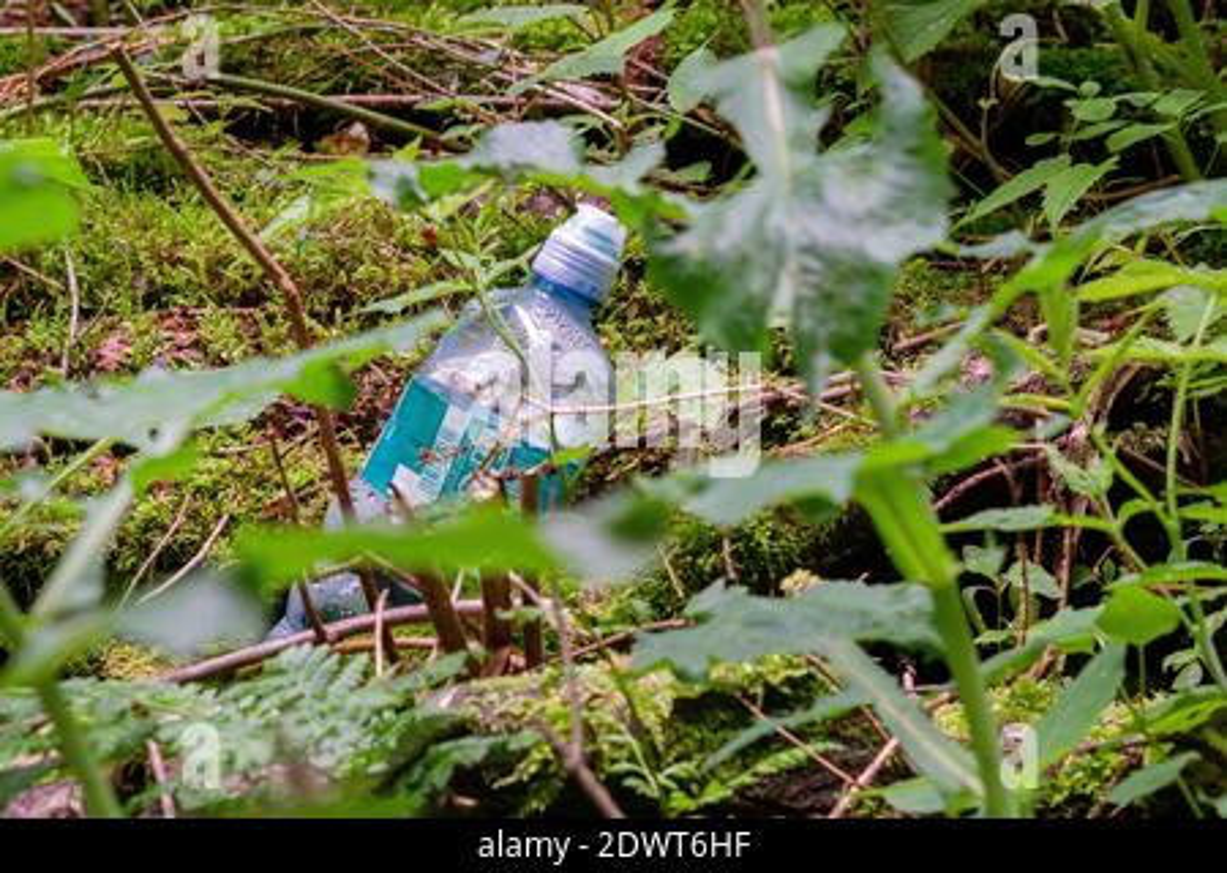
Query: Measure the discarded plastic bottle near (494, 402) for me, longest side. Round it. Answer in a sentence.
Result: I'd put the discarded plastic bottle near (494, 402) at 0.21 m.
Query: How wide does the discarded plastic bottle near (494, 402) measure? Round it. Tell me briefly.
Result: About 0.07 m across.
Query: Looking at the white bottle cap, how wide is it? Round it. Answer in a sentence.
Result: I'd put it at 0.03 m.
